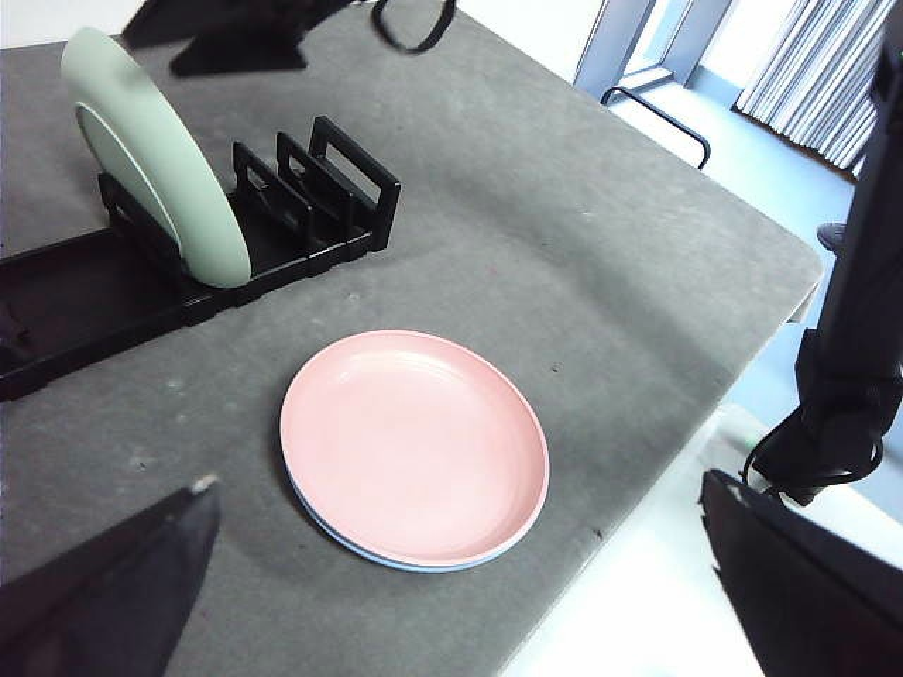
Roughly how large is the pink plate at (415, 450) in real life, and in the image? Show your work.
Actual size ≈ 20.0 cm
Edge pixels: (290, 386), (538, 511)
Size in pixels = √((538 - 290)² + (511 - 386)²) = 278 px
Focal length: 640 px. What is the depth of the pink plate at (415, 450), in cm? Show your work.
Depth = focal length × actual size / size in pixels = 640 × 20.0 / 278 = 46.0 cm
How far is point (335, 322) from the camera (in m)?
0.566
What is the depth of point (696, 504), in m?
0.546
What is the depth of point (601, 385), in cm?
60.4
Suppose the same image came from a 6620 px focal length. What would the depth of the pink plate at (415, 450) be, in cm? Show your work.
Depth = focal length × actual size / size in pixels = 6620 × 20.0 / 278 = 476.3 cm
